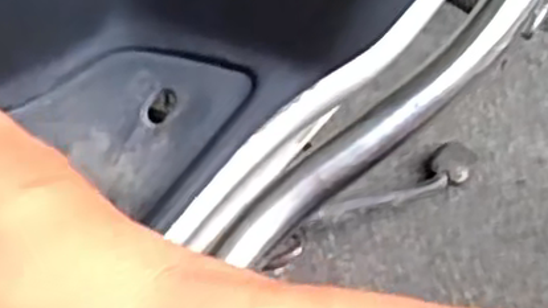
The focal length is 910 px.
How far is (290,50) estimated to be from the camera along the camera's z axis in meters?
0.355

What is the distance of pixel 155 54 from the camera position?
37.5 centimetres

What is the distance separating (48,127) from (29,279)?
0.531ft

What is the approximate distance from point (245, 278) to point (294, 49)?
0.473 ft

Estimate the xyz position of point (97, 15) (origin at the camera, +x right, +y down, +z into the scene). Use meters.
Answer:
(-0.070, -0.055, 0.366)

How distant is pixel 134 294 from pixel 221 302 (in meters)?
0.020

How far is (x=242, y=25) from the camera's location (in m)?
0.354

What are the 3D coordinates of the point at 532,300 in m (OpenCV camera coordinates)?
(0.194, 0.110, 0.679)

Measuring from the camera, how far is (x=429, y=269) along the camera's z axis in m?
0.696

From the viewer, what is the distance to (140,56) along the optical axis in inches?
14.78

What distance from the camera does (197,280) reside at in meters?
0.224

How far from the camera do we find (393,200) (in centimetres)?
68.3

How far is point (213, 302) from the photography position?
0.724 ft

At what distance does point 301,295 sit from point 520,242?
1.654ft

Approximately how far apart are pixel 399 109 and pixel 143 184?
4.13 inches

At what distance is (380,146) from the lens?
351 mm

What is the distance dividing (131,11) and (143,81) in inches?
1.13

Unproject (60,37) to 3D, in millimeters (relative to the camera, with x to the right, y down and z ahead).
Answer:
(-84, -46, 366)
